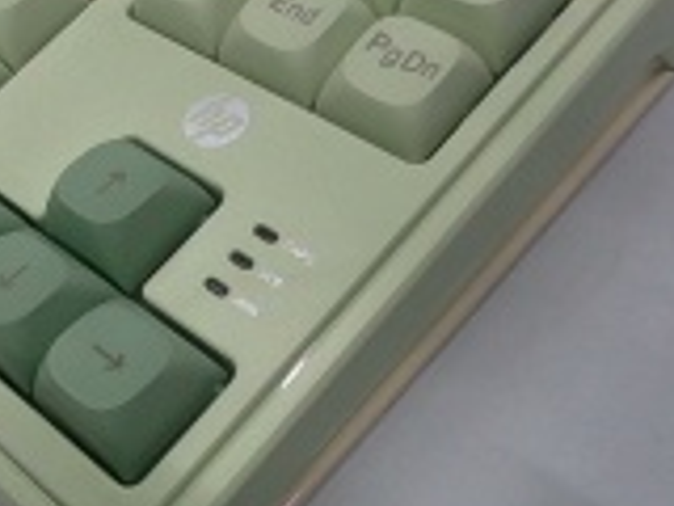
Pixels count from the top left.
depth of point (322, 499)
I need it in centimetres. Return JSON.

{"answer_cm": 12.5}

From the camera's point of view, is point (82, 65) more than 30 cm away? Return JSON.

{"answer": false}

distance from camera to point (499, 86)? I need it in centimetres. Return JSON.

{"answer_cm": 13.2}

